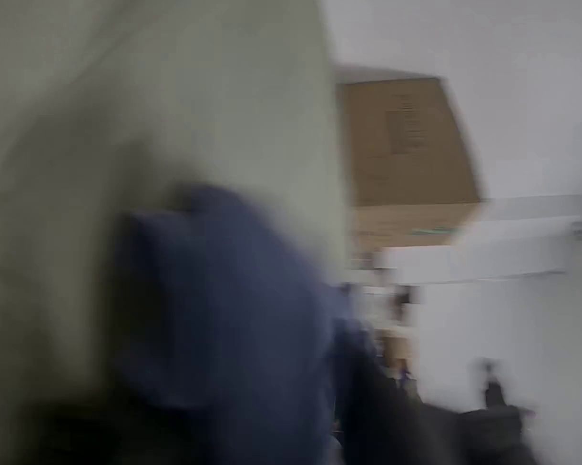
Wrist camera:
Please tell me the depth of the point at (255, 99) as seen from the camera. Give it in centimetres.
16.1 centimetres.
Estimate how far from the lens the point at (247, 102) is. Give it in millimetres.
149 millimetres.
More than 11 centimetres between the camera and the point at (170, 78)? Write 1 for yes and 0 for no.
0
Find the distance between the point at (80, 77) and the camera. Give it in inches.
1.7 inches.
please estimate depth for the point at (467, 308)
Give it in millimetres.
2674 millimetres.
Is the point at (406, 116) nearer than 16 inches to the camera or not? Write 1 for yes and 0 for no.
0
